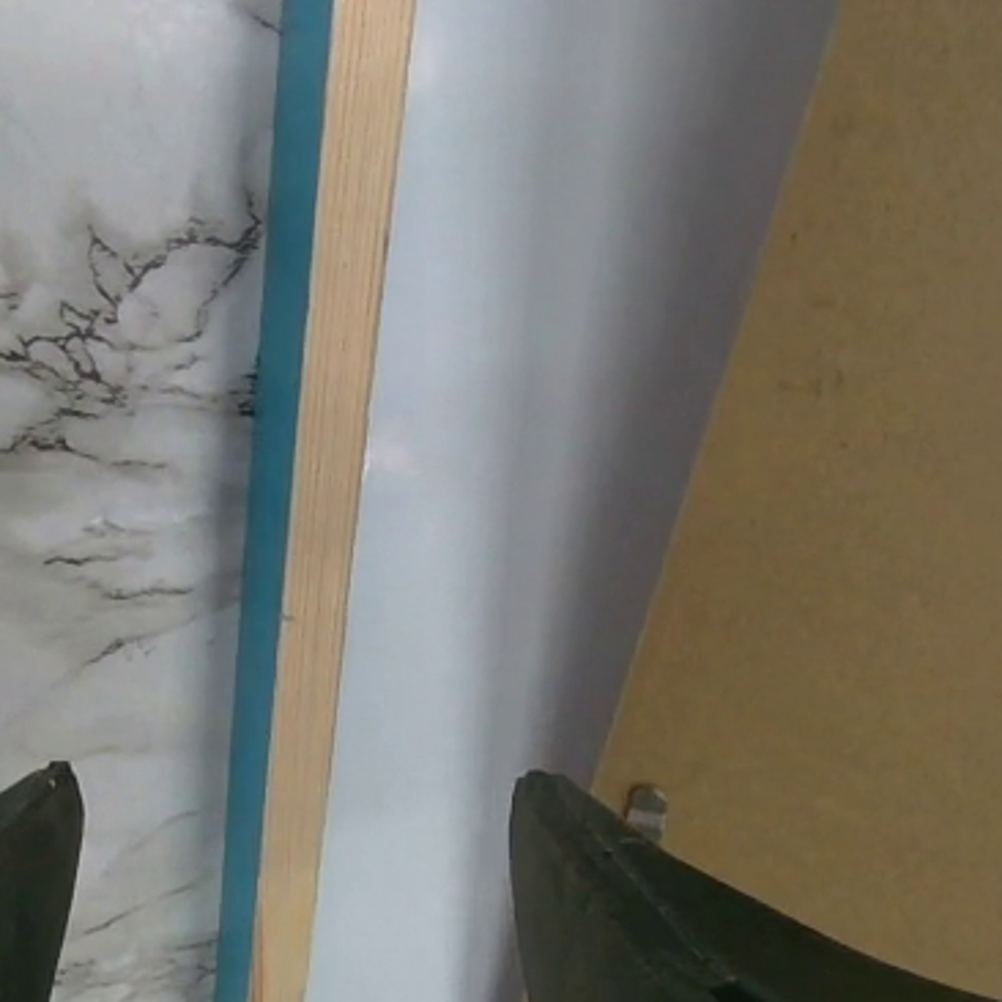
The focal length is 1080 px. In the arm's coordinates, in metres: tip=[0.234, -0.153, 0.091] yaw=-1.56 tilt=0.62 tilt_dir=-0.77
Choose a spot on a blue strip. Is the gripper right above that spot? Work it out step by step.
Blue strip: at (305, 50)
Going straight down, the gripper lands at: (136, 607)
Gap right in the image ≈ 0.032 m
Gap up in the image ≈ 0.097 m
Image right, in the arm's axes = (cos(yaw), sin(yaw)) = (cos(-1.56), sin(-1.56)) = (0.011, -1.000)
Image up, in the arm's axes = (-sin(yaw), cos(yaw)) = (1.000, 0.011)
Move = gap right * image right + gap up * image up = 0.032 * (0.011, -1.000) + 0.097 * (1.000, 0.011) = (0.097, -0.031) m
Target = tip + move = (0.234, -0.153) + (0.097, -0.031) = (0.331, -0.184) m
Length of the move = sqrt(0.097^2 + (-0.031)^2) = 0.102 m
Lined up (within 0.02 m)? 0.102 >= 0.02, so no
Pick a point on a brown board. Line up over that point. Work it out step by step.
Brown board: at (921, 704)
Going straight down, the gripper lands at: (136, 607)
Gap right in the image ≈ 0.120 m
Gap up in the image ≈ -0.009 m
Image right, in the arm's axes = (cos(yaw), sin(yaw)) = (cos(-1.56), sin(-1.56)) = (0.011, -1.000)
Image up, in the arm's axes = (-sin(yaw), cos(yaw)) = (1.000, 0.011)
Move = gap right * image right + gap up * image up = 0.120 * (0.011, -1.000) + (-0.009) * (1.000, 0.011) = (-0.008, -0.120) m
Target = tip + move = (0.234, -0.153) + (-0.008, -0.120) = (0.226, -0.273) m
Length of the move = sqrt((-0.008)^2 + (-0.120)^2) = 0.120 m
Lined up before moving (within 0.02 m)? 0.120 >= 0.02, so no
